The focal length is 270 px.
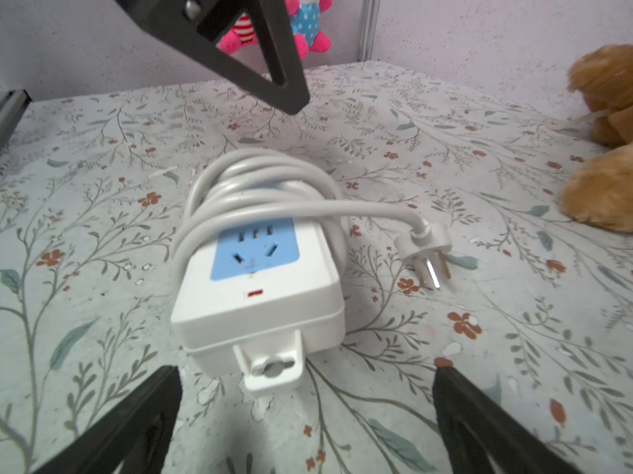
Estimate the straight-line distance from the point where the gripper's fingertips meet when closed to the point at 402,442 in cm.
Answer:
5.7

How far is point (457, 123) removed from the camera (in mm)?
386

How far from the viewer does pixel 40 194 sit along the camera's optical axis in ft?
0.755

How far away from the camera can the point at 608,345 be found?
0.504ft

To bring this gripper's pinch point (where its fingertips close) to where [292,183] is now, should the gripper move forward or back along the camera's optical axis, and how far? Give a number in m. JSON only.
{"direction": "forward", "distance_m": 0.022}

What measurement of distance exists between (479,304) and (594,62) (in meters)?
0.294

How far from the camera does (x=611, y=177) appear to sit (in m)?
0.204

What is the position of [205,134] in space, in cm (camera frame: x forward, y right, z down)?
(33.5, -14.4, -12.4)

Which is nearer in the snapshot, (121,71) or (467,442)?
(467,442)

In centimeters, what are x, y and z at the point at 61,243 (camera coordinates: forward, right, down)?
(19.0, -18.9, 0.4)

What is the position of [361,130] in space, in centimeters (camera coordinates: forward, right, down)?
(35.5, 5.9, -13.3)

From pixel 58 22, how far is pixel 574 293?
0.746 meters

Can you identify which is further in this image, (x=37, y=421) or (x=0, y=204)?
(x=0, y=204)

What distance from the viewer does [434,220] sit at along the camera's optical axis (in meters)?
0.226

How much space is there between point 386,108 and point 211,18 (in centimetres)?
35.7

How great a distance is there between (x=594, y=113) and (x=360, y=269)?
1.207ft

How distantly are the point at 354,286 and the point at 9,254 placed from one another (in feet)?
0.797

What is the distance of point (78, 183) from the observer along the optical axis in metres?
0.246

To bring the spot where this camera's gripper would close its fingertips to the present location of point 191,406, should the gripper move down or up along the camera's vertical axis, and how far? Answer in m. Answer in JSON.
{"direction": "down", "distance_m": 0.024}

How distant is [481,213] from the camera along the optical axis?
0.771 ft

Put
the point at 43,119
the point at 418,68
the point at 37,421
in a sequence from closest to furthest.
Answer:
the point at 37,421, the point at 43,119, the point at 418,68

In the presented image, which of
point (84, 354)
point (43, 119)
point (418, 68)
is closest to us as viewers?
point (84, 354)

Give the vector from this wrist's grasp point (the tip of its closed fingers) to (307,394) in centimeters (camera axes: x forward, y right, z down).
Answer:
(3.3, -0.2, 2.2)

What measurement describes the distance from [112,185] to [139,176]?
0.025 m

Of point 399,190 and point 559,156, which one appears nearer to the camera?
point 399,190

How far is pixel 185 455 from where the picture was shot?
0.110m

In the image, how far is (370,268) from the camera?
18.6cm
